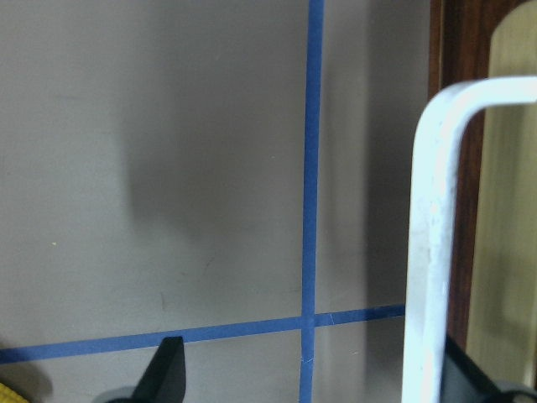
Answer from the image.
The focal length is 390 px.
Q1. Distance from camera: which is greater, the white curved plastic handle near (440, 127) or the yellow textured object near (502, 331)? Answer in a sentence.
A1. I think the yellow textured object.

